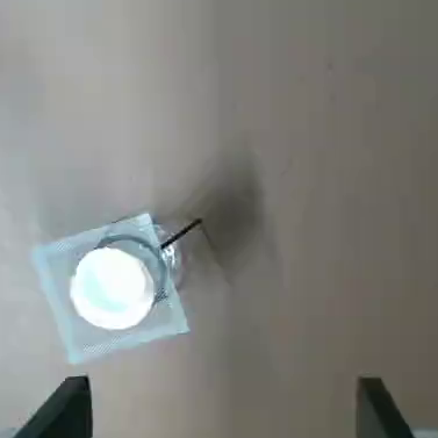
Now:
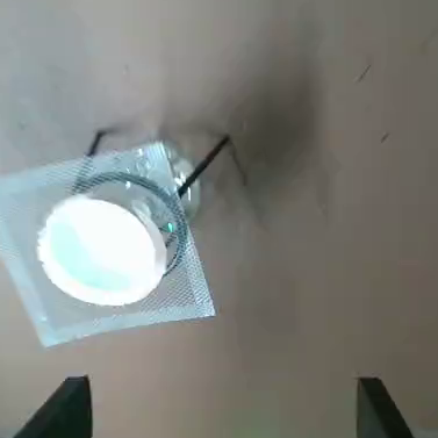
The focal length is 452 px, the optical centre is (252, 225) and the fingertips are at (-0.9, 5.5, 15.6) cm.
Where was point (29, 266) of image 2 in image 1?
[64, 303]
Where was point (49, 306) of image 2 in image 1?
[77, 331]
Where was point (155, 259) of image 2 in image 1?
[146, 290]
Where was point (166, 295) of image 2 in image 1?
[156, 318]
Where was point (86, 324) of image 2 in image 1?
[101, 344]
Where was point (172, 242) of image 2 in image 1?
[158, 279]
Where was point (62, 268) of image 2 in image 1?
[86, 302]
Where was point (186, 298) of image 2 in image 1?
[169, 318]
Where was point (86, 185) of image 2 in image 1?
[103, 243]
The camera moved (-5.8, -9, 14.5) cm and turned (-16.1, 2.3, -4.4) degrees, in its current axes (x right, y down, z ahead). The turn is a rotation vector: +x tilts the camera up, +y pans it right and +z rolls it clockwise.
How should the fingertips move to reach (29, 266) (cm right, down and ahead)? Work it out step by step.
Match in image 1: (64, 303)
Lens distortion: small
Corrected for the turn = (64, 303) rotated by (16.1, -2.3, 4.4) degrees = (43, 160)
Parallax in y = 160 - 266 = -106 px
Pixels from centre = 160 - 225 = -65 px
Depth = (focal length · move down - pixels from centre · move ahead) / parallax = (452 · (-9) - (-65) · 14.5) / (-106) = (-4068 - (-942.5)) / (-106) = -3125.5 / (-106) = 29.5 cm
Right of the camera = (x - centre x) · depth / focal length = (29 - 252) · 29.5 / 452 = -14.6 cm
Down from the camera = (y - centre y) · depth / focal length = (266 - 225) · 29.5 / 452 = 2.7 cm
From the fingertips = (right, down, depth) - fingertips = (-14.6, 2.7, 29.5) - (-0.9, 5.5, 15.6) = (-13.7, -2.8, 13.9) cm
Between the fingers? no
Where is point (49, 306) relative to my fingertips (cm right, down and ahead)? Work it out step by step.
Match in image 1: (77, 331)
Lens distortion: small
Corrected for the turn = (77, 331) rotated by (16.1, -2.3, 4.4) degrees = (57, 189)
Parallax in y = 189 - 306 = -117 px
Pixels from centre = 189 - 225 = -36 px
Depth = (focal length · move down - pixels from centre · move ahead) / parallax = (452 · (-9) - (-36) · 14.5) / (-117) = (-4068 - (-522)) / (-117) = -3546 / (-117) = 30.3 cm
Right of the camera = (x - centre x) · depth / focal length = (49 - 252) · 30.3 / 452 = -13.6 cm
Down from the camera = (y - centre y) · depth / focal length = (306 - 225) · 30.3 / 452 = 5.4 cm
From the fingertips = (right, down, depth) - fingertips = (-13.6, 5.4, 30.3) - (-0.9, 5.5, 15.6) = (-12.7, -0.1, 14.7) cm
Between the fingers? no
